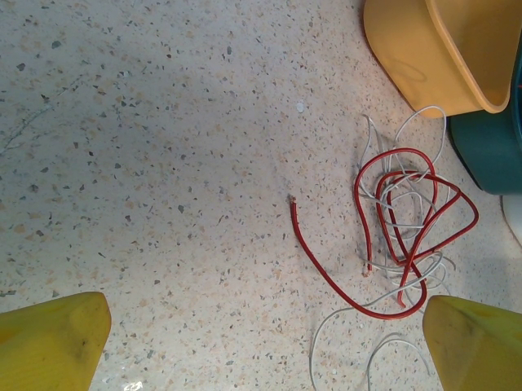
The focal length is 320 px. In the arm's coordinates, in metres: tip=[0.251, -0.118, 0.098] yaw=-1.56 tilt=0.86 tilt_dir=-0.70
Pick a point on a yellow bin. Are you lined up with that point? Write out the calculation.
Yellow bin: pixel (446, 52)
Where the gripper would land if it went straight down: (164, 280)
Offset right in the picture ≈ 0.187 m
Offset up in the picture ≈ 0.163 m
Picture right, in the arm's axes = (cos(yaw), sin(yaw)) = (cos(-1.56), sin(-1.56)) = (0.011, -1.000)
Picture up, in the arm's axes = (-sin(yaw), cos(yaw)) = (1.000, 0.011)
Move = offset right × picture right + offset up × picture up = 0.187 × (0.011, -1.000) + 0.163 × (1.000, 0.011) = (0.165, -0.185) m
Target = tip + move = (0.251, -0.118) + (0.165, -0.185) = (0.416, -0.303) m
Distance to move = √(0.165² + (-0.185)²) = 0.248 m
Lined up (within 0.02 m)? 0.248 ≥ 0.02, so no
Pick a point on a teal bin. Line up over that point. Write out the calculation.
Teal bin: pixel (486, 138)
Where the gripper would land if it went straight down: (164, 280)
Offset right in the picture ≈ 0.307 m
Offset up in the picture ≈ 0.123 m
Picture right, in the arm's axes = (cos(yaw), sin(yaw)) = (cos(-1.56), sin(-1.56)) = (0.011, -1.000)
Picture up, in the arm's axes = (-sin(yaw), cos(yaw)) = (1.000, 0.011)
Move = offset right × picture right + offset up × picture up = 0.307 × (0.011, -1.000) + 0.123 × (1.000, 0.011) = (0.126, -0.306) m
Target = tip + move = (0.251, -0.118) + (0.126, -0.306) = (0.377, -0.424) m
Distance to move = √(0.126² + (-0.306)²) = 0.331 m
Lined up to begin with (within 0.02 m)? 0.331 ≥ 0.02, so no
